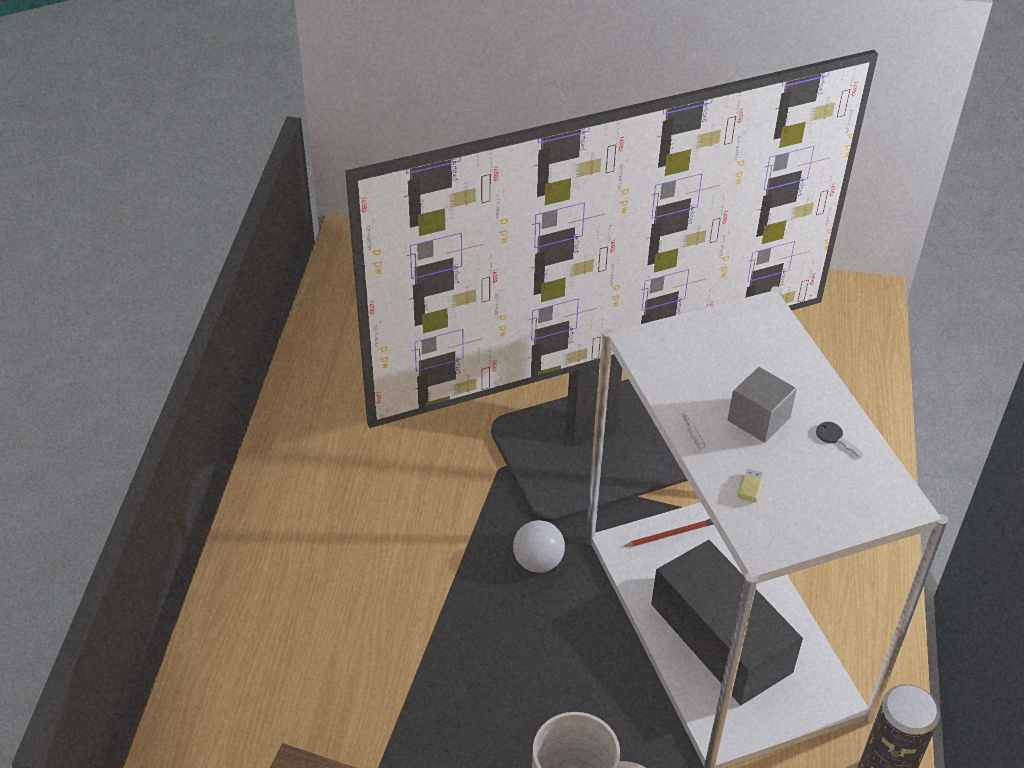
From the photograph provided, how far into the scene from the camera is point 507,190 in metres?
1.40

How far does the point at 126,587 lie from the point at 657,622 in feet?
1.81

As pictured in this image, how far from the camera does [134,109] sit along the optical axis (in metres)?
3.40

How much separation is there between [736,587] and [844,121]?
1.621 feet

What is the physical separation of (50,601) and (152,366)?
55.7cm

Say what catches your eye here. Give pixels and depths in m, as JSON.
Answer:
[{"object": "ball", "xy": [538, 546], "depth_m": 1.579}]

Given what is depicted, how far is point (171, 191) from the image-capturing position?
3.20 metres

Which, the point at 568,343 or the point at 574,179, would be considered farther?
the point at 568,343

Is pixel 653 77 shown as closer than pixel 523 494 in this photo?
No

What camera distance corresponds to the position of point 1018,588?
1.96m

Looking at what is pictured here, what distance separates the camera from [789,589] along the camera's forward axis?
1.59 meters

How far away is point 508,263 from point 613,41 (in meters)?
0.44

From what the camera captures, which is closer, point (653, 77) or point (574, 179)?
point (574, 179)

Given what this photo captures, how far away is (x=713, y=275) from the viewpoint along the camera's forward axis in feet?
5.24

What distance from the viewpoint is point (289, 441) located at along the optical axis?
1746 mm

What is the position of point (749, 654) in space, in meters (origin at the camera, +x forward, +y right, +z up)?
(1.456, 0.237, -0.270)

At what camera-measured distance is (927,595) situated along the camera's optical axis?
2.48 metres

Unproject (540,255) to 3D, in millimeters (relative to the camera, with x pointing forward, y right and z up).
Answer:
(1475, 29, 130)
